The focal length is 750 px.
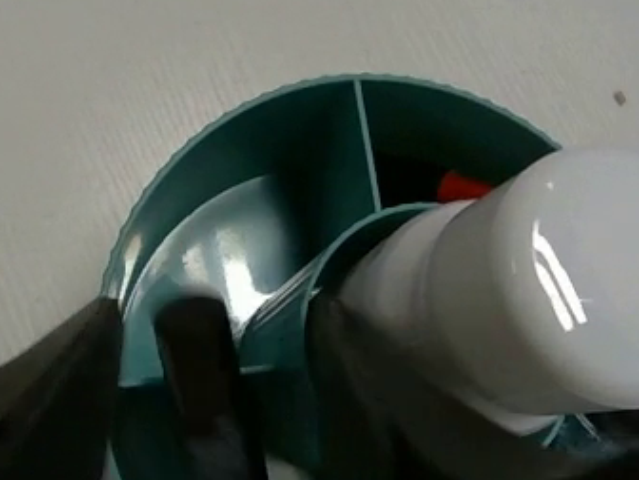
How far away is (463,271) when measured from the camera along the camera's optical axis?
0.11 metres

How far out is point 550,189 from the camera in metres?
0.10

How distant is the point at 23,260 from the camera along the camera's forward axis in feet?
0.85

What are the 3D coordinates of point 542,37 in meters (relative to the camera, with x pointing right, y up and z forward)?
(0.096, 0.088, 0.333)

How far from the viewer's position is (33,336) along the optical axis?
0.25 meters

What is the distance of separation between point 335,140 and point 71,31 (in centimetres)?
13.3

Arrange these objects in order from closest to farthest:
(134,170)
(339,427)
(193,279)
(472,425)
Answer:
(472,425), (339,427), (193,279), (134,170)

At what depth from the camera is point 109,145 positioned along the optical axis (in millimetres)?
275

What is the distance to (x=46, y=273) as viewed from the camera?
25.9cm

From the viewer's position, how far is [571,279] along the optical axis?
9.5cm

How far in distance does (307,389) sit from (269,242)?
0.336 feet

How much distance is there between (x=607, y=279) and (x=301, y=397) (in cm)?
8.5

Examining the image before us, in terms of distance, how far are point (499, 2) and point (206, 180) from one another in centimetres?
17.8

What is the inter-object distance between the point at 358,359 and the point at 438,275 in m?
0.02

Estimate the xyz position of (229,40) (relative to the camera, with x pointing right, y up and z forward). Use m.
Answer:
(-0.037, 0.080, 0.297)

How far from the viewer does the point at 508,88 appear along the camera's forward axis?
12.68 inches

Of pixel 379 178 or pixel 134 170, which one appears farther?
pixel 134 170

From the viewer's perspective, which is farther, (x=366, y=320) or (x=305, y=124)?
(x=305, y=124)

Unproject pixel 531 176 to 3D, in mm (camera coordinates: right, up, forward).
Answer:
(28, 9, 102)

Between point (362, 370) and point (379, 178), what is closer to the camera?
point (362, 370)

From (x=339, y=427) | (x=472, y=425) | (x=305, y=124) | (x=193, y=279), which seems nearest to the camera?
(x=472, y=425)

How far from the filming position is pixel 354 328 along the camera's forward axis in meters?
0.13
